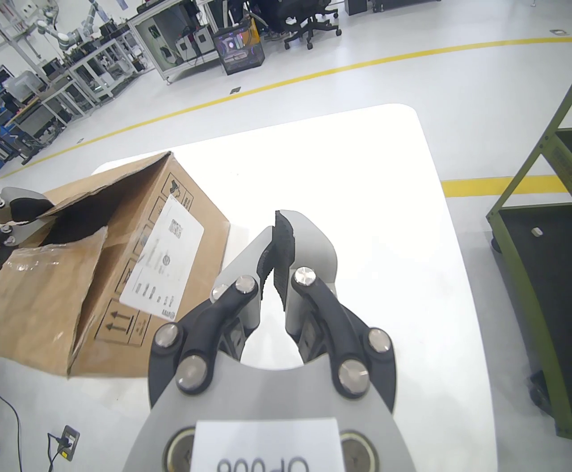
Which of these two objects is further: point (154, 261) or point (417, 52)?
point (417, 52)

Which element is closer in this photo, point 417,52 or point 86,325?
point 86,325

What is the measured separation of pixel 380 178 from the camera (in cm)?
34.6

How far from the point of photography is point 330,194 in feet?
1.183

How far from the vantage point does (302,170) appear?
1.348ft

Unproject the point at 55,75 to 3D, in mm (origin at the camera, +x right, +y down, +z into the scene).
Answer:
(-3775, -2483, 3201)

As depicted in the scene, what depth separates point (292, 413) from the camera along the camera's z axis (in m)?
0.049

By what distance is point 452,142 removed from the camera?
1.112 metres

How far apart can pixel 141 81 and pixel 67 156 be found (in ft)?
6.502

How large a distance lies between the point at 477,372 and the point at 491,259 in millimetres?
841

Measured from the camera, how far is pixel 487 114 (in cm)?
114.4

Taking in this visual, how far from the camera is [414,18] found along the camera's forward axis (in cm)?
210.0

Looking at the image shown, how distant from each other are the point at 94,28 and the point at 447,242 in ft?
18.811

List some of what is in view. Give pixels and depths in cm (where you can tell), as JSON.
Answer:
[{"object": "box", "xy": [111, 268], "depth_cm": 18.2}, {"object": "green cart", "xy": [536, 251]}]

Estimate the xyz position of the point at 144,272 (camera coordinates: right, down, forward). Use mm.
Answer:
(-134, 48, 208)

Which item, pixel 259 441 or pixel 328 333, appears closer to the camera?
pixel 259 441

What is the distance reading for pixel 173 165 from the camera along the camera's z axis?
25.5 centimetres

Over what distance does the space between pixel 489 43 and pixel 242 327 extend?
269.8cm
